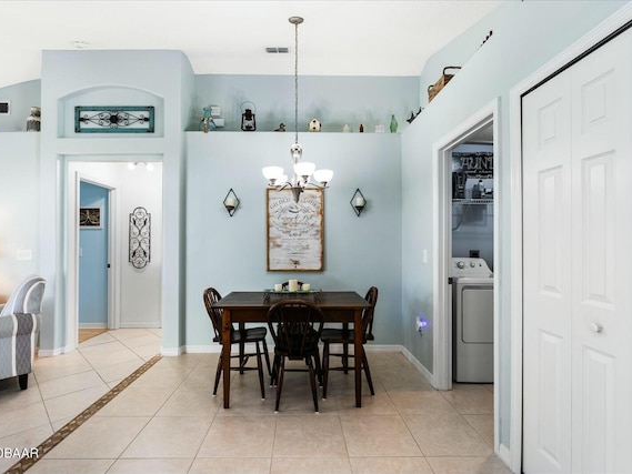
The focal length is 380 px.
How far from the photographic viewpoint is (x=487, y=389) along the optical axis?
347 cm

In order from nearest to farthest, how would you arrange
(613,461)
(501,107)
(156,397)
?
(613,461) → (501,107) → (156,397)

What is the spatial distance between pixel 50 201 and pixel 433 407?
4.49m

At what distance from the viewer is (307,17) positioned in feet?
12.0

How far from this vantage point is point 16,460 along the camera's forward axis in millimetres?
2205

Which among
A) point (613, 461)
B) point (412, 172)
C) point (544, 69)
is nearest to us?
point (613, 461)

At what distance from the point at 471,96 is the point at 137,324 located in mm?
5416

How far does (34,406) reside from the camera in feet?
9.63

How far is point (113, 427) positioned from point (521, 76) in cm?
341

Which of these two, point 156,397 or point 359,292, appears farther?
point 359,292

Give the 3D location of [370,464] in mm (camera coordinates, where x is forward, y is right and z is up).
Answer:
(2227, 314, -1321)

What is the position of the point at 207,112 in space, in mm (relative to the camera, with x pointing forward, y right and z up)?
(4651, -1339, 1527)

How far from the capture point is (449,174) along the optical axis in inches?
135

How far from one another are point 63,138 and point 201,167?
160cm

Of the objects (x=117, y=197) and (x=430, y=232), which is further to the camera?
(x=117, y=197)

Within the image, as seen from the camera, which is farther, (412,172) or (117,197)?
(117,197)

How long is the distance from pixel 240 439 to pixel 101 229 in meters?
4.49

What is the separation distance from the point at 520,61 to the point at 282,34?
104 inches

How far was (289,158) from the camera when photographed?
14.8 feet

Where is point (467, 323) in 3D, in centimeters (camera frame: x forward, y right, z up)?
(355, 139, -80)

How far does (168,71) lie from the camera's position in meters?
4.33

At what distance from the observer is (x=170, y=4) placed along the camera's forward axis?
3446 mm

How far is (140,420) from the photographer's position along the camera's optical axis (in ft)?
9.03
